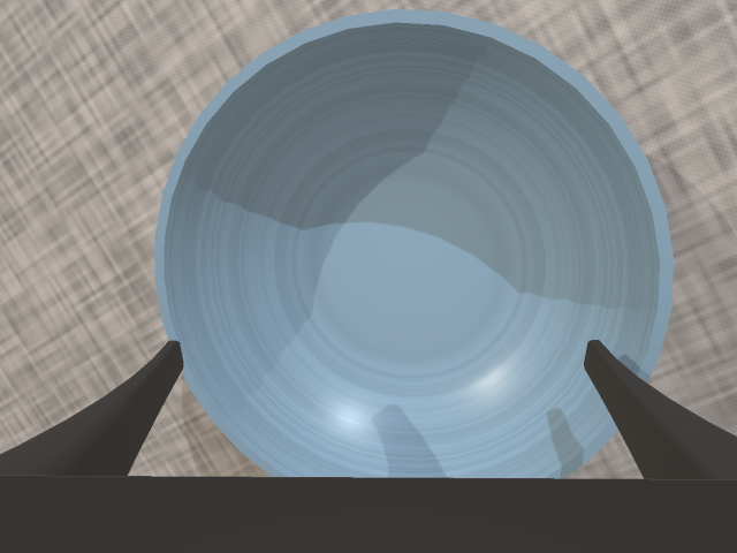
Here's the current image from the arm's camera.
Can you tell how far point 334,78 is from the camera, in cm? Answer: Looks like 14.4 centimetres.
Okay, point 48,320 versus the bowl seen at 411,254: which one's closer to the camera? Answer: The nearer one is the bowl seen at 411,254.
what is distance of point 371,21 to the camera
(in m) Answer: 0.124 metres or so.
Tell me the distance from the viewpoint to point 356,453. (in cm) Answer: About 16.6 centimetres.
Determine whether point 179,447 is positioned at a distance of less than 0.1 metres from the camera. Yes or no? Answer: no
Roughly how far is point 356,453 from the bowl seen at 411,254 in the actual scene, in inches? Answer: ~2.7 inches
